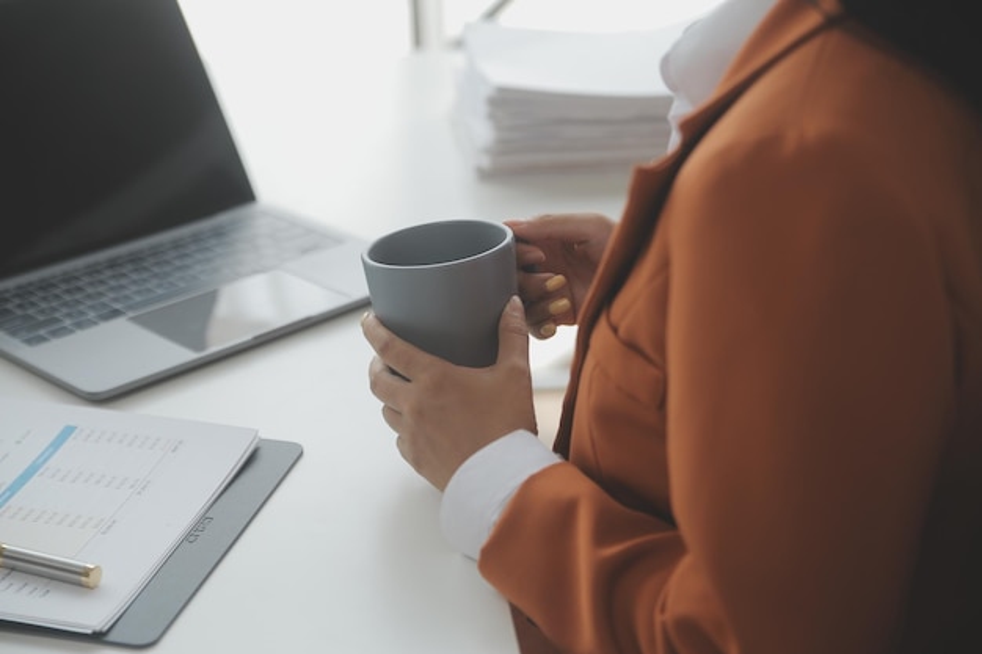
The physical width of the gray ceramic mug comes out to 8 centimeters.
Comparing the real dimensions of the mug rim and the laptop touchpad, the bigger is the laptop touchpad.
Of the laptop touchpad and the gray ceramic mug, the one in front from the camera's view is the gray ceramic mug.
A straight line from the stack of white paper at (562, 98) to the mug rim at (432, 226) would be 45 centimeters long.
